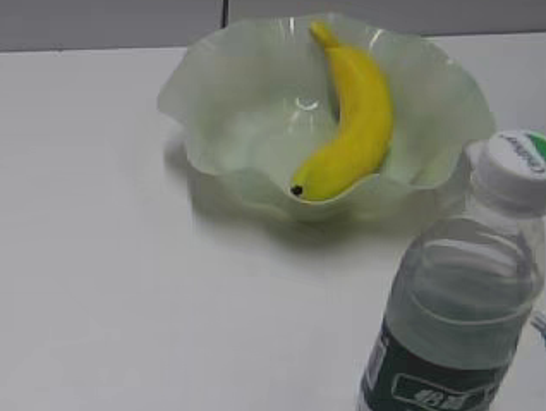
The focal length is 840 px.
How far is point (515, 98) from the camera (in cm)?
65.3
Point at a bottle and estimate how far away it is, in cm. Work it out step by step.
Location: (455, 317)
Endpoints: (398, 267), (527, 322)
Apparent span = √((527 − 398)² + (322 − 267)²) = 140 px
Physical span ≈ 5.6 cm
Depth = focal length × physical span / apparent span = 840 × 5.6 / 140 = 33.6 cm
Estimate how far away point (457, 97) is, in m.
0.572
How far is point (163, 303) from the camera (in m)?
0.500
